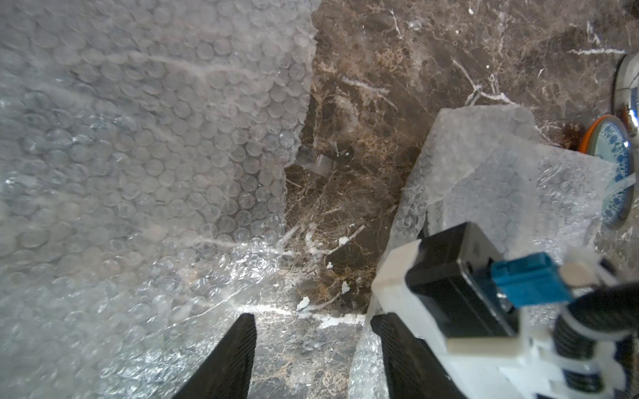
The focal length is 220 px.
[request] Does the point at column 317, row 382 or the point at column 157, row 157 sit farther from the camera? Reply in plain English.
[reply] The point at column 317, row 382 is further away.
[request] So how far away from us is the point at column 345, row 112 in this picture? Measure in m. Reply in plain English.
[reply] I'd say 0.188m.
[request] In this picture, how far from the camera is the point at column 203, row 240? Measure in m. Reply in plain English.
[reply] Around 0.153m.
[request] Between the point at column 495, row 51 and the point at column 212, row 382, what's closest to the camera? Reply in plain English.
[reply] The point at column 212, row 382 is the nearer one.
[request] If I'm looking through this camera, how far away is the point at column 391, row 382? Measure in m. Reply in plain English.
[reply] I'd say 0.084m.
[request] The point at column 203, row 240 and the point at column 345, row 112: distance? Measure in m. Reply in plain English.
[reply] Straight line: 0.144m.
